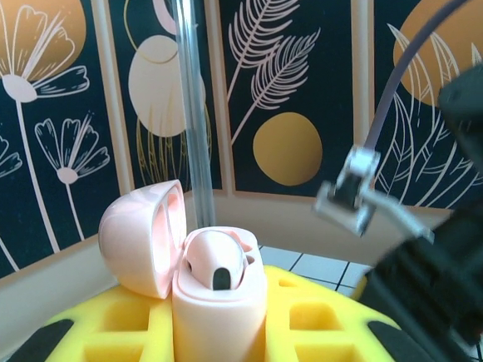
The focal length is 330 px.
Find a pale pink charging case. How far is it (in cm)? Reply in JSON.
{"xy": [218, 324], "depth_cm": 6.2}
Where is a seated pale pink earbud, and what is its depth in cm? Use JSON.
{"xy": [215, 257], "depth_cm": 6.9}
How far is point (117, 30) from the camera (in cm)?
70.4
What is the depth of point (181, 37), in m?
0.862
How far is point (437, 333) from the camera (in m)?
0.168
